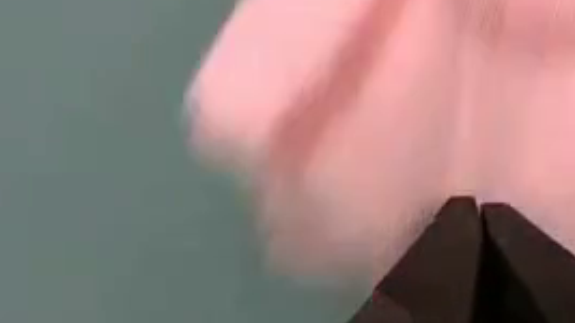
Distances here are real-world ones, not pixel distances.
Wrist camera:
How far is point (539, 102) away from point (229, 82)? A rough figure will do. 6 cm
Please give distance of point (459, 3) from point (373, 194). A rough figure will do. 4 cm
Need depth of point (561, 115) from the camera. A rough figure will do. 12 cm
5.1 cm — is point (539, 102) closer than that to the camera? nope
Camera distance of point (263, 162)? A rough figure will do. 14 cm
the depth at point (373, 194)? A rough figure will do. 13 cm
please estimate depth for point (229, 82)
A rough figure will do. 14 cm
